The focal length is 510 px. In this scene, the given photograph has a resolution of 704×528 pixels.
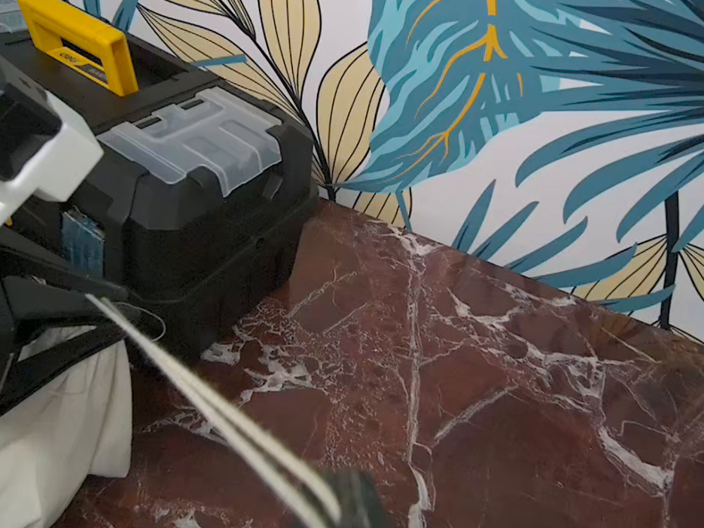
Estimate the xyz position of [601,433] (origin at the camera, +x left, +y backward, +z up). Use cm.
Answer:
(-23.7, -51.1, -14.7)

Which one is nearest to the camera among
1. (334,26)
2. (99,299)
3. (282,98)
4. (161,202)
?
(99,299)

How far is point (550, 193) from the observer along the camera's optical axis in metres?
0.606

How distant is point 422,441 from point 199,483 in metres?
0.188

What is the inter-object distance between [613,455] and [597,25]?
384mm

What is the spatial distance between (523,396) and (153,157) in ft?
1.317

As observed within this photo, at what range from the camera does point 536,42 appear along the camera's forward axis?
20.38 inches

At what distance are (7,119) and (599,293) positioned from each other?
0.658 metres

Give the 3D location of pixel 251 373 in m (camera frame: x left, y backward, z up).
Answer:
(0.094, -0.475, -0.092)

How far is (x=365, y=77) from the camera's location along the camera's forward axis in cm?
59.0

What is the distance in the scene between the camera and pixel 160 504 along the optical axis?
0.385m

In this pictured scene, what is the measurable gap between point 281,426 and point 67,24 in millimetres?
362

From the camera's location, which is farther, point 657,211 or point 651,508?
point 657,211

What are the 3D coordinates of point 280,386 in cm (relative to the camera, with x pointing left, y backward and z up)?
(6.6, -47.2, -10.1)

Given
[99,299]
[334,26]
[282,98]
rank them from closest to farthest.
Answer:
[99,299], [334,26], [282,98]

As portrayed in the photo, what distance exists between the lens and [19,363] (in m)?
0.242

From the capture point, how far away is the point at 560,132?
1.844ft

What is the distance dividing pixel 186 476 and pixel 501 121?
45.9 cm

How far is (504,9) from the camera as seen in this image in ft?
1.666

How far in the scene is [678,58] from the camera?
491mm

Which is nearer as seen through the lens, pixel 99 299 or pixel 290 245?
pixel 99 299

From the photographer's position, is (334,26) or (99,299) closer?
(99,299)

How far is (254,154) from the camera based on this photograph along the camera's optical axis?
0.394 meters
